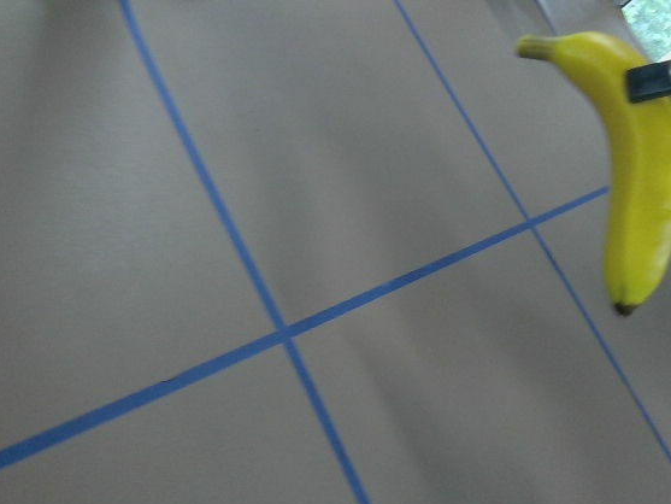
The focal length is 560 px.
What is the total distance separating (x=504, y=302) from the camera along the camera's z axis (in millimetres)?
603

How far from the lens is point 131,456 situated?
1.124 ft

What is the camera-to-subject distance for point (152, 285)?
0.399 meters

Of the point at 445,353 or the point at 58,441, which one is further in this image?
the point at 445,353

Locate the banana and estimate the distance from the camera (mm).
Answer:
(643, 192), 366 mm

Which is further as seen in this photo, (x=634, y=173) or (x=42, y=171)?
(x=42, y=171)

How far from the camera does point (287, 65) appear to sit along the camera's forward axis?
1.913 ft

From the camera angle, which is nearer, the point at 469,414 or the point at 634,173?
the point at 634,173

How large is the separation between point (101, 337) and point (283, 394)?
13.6 centimetres

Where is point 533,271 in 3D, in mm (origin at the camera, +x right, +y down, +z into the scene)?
(230, 23, 656)

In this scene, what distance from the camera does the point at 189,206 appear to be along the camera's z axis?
1.457 feet

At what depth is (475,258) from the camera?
0.609m

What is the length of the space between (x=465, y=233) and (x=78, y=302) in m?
0.407

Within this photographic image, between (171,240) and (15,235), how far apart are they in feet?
0.343

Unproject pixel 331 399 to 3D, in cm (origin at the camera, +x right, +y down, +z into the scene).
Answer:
(-0.3, 11.5, 43.6)

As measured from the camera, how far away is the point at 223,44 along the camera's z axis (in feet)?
1.794

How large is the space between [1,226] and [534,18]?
93.2 centimetres

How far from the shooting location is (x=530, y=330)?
0.605 meters
